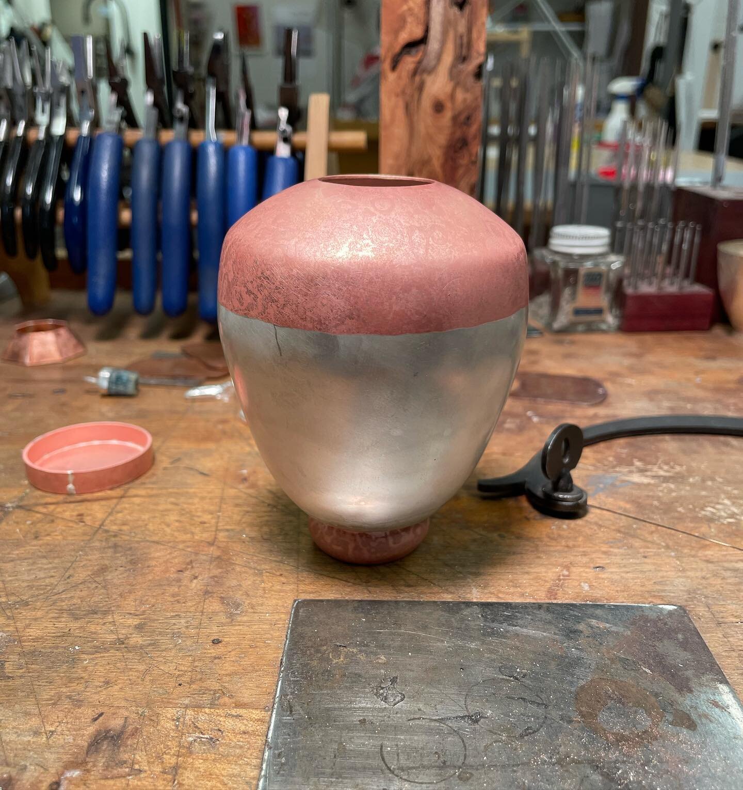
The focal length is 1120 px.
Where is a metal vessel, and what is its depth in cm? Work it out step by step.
Location: (370, 350)
Edge pixels: (367, 562), (373, 176)
Size in pixels = sqrt((373 - 367)**2 + (562 - 176)**2) = 386 px
Real size ~ 13.3 cm
Depth = focal length * real size / size in pixels = 1120 * 13.3 / 386 = 38.6 cm
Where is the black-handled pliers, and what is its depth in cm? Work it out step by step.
Location: (36, 153)
Edge pixels: (28, 257), (47, 47)
Size in pixels = sqrt((47 - 28)**2 + (257 - 47)**2) = 211 px
Real size ~ 11.9 cm
Depth = focal length * real size / size in pixels = 1120 * 11.9 / 211 = 63.2 cm
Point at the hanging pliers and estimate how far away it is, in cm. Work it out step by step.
Location: (210, 185)
Edge pixels: (205, 320), (215, 33)
Size in pixels = sqrt((215 - 205)**2 + (320 - 33)**2) = 287 px
Real size ~ 15.7 cm
Depth = focal length * real size / size in pixels = 1120 * 15.7 / 287 = 61.3 cm
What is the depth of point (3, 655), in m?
0.40
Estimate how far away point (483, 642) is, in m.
0.40
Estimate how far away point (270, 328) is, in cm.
38.3
